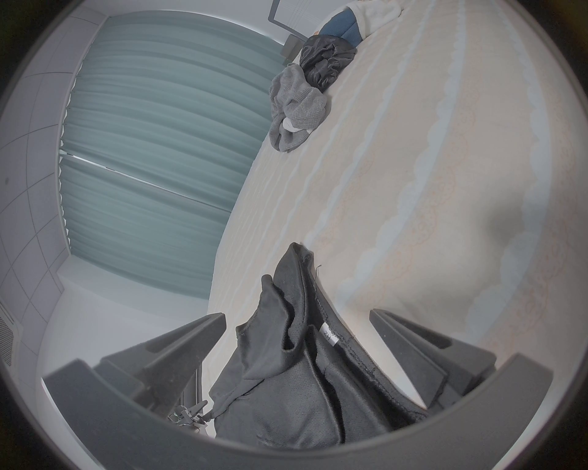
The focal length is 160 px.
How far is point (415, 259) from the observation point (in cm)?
8.0

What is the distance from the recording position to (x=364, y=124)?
0.151 meters

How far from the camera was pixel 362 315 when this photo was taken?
0.322ft

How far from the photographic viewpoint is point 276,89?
0.280 meters

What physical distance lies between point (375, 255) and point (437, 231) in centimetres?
4.5

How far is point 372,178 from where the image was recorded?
126 millimetres

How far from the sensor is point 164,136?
3.369ft

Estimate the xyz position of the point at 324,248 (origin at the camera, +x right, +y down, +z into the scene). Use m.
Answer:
(0.031, 0.013, 0.155)

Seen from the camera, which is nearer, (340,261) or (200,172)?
(340,261)

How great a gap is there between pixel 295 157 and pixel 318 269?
246 millimetres

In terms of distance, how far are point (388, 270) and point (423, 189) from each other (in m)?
0.059

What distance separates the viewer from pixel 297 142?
0.989 feet

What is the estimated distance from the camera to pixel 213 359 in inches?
17.90

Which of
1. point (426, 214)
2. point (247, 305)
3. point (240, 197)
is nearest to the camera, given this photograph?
point (426, 214)

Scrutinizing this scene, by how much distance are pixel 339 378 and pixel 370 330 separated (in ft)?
0.133

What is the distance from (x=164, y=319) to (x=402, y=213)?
2663mm

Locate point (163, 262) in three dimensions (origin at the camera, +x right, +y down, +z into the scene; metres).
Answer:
(-1.701, 0.358, 1.703)

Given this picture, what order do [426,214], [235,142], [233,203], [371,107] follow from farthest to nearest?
1. [233,203]
2. [235,142]
3. [371,107]
4. [426,214]

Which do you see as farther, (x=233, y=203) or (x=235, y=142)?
(x=233, y=203)

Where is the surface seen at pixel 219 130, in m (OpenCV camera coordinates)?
(-0.660, -0.932, 1.177)

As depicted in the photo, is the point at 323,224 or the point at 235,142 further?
the point at 235,142

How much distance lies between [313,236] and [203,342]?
0.141 m

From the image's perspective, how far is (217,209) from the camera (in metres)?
1.570
